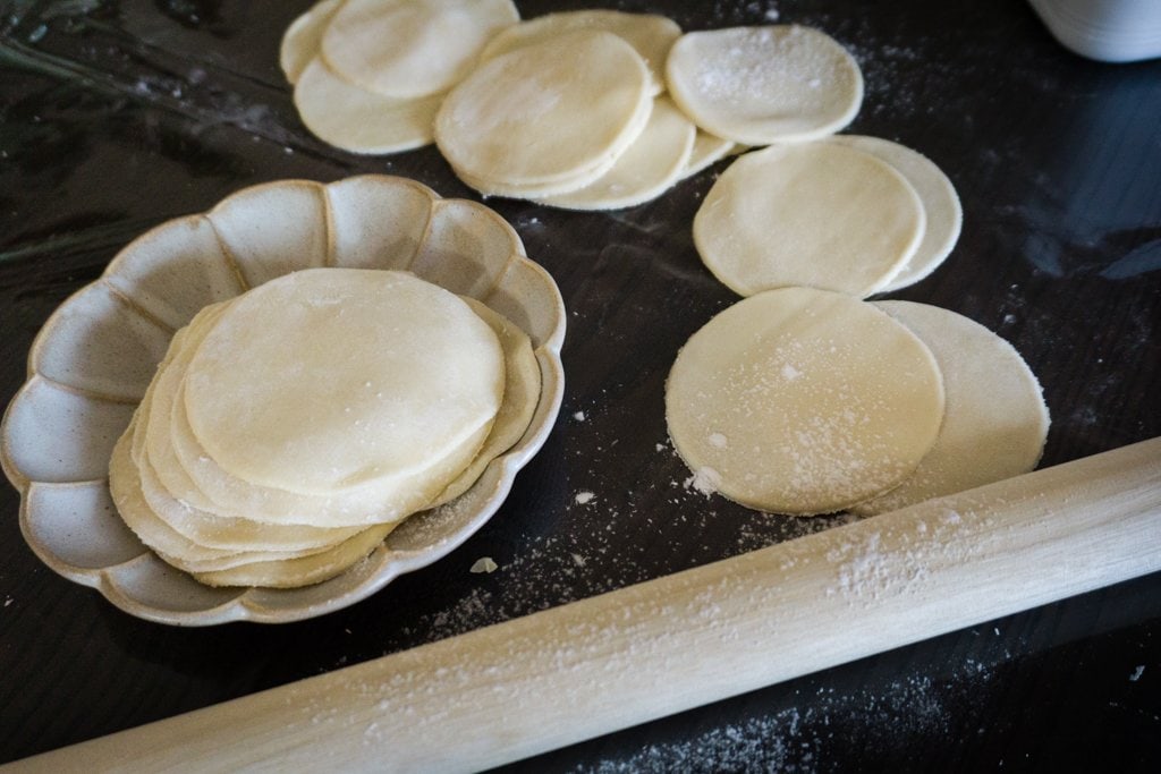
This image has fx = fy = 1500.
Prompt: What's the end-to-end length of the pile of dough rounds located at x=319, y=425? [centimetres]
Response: 12.0

